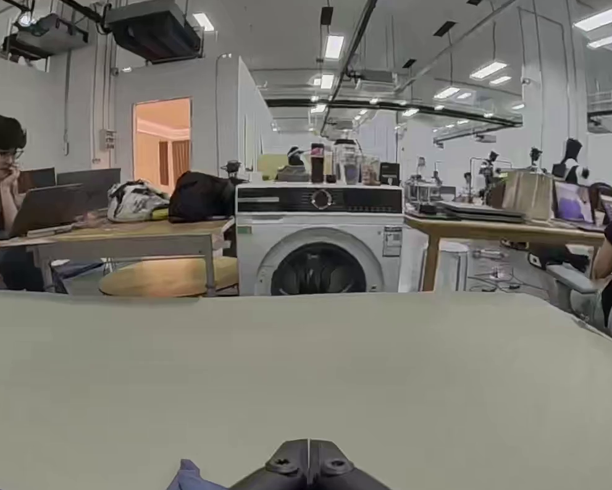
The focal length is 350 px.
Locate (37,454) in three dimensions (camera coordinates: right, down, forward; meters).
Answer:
(-0.325, 0.238, 0.286)

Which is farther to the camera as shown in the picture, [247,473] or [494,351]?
[494,351]

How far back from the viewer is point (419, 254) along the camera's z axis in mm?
1307

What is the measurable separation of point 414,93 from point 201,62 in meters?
5.001

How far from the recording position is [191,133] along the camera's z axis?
572.9 centimetres

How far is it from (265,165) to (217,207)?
19.754 ft

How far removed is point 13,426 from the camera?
1.056ft

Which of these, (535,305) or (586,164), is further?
(586,164)

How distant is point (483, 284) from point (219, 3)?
7.256m

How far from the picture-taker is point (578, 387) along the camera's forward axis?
1.406ft

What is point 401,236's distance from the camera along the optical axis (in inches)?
47.53

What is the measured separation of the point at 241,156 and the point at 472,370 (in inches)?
240.98

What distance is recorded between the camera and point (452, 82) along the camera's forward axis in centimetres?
742.7

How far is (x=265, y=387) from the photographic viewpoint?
478 mm

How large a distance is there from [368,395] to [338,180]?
3.089 ft

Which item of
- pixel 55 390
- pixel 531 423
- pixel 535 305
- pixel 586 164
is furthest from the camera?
pixel 586 164

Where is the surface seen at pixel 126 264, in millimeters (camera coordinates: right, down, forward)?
(-1075, 92, 1936)

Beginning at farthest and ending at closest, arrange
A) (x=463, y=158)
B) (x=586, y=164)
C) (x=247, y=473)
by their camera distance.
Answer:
(x=463, y=158)
(x=586, y=164)
(x=247, y=473)

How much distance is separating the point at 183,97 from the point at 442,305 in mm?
6014

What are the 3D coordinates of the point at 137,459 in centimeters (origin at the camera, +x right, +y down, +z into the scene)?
(-19.2, 23.5, 31.4)

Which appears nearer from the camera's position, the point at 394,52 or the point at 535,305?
the point at 535,305

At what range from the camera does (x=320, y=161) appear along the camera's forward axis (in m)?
1.571

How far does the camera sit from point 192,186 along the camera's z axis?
1.127 m
